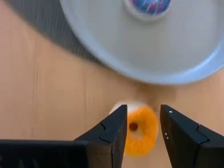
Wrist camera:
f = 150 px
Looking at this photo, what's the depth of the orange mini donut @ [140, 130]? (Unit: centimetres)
About 12.8 cm.

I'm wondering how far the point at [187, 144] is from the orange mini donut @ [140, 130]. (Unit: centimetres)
About 6.6 cm.

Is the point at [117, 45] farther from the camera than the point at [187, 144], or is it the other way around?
The point at [117, 45].

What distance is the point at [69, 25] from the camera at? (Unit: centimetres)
About 15.1 cm.

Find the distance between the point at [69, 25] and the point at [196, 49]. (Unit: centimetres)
About 13.2 cm.

